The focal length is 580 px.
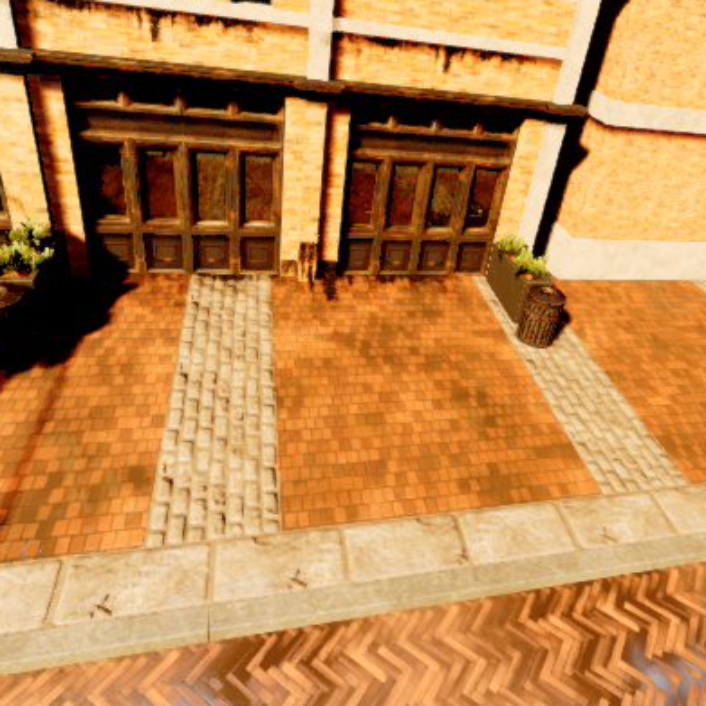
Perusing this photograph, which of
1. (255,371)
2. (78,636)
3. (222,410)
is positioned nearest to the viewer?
(78,636)

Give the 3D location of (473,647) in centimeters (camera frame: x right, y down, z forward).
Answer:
(115, 265, 560)

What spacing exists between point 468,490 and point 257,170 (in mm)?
5869

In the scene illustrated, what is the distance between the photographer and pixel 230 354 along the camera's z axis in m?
8.39

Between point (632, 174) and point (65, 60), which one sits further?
point (632, 174)

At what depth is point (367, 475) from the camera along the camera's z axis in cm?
691

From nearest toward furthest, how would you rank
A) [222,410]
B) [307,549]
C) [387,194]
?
[307,549], [222,410], [387,194]

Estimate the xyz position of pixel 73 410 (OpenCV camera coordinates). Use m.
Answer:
(-3.24, 0.61, 7.41)

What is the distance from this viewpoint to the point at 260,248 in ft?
32.8

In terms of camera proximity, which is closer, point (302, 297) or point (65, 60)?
point (65, 60)

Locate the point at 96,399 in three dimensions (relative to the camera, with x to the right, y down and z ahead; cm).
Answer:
(-305, 50, 757)

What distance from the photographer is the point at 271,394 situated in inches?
308

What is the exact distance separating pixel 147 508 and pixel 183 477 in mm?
457

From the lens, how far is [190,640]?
5495 mm

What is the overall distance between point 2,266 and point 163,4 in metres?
4.02

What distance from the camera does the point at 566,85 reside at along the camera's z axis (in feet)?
27.8

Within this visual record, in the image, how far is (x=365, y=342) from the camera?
8903 millimetres

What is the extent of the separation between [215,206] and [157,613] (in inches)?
241

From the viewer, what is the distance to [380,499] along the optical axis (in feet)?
21.9

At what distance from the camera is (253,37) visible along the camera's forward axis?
773 cm

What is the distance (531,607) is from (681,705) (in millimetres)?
1455

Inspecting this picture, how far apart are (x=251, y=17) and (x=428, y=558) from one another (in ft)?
23.2

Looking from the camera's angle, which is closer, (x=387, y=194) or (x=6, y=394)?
(x=6, y=394)
